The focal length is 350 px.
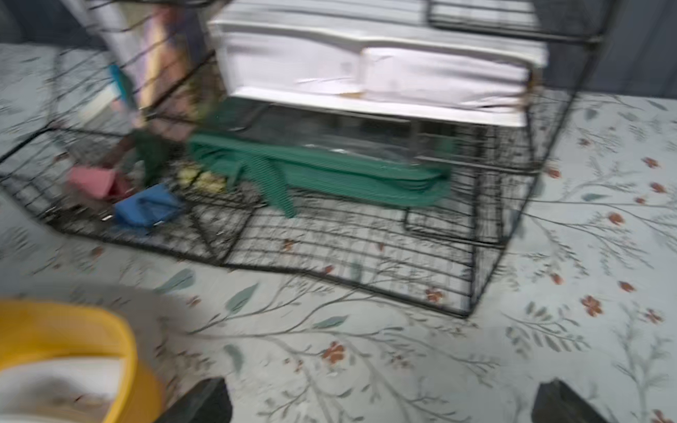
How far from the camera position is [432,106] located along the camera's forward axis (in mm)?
188

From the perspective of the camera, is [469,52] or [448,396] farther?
[448,396]

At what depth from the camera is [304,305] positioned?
0.291m

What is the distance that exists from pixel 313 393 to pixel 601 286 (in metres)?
0.245

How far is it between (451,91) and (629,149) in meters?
0.337

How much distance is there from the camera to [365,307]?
283mm

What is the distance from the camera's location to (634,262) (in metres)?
0.277

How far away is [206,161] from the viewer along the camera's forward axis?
260 millimetres

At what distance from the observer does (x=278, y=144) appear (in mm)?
235

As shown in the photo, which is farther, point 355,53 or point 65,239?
point 65,239

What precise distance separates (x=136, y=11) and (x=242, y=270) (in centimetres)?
19.5

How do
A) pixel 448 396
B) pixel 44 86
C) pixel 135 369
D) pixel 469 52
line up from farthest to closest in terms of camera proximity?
1. pixel 44 86
2. pixel 448 396
3. pixel 135 369
4. pixel 469 52

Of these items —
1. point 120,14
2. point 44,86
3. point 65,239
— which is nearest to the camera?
point 120,14

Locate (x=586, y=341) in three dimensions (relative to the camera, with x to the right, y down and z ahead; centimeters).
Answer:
(18.8, 9.2, 24.3)

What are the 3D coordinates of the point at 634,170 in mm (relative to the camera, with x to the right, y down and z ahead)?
(328, -42, 343)

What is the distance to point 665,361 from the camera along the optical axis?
0.746 feet

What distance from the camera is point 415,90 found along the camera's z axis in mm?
184

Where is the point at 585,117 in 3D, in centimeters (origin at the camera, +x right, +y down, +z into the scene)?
(32.0, -11.4, 40.7)

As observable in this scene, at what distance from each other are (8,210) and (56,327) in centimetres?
22.8

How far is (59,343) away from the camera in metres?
0.255

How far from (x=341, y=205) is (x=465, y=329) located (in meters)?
0.160

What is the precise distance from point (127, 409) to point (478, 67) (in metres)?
0.247

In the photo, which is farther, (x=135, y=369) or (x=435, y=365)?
(x=435, y=365)
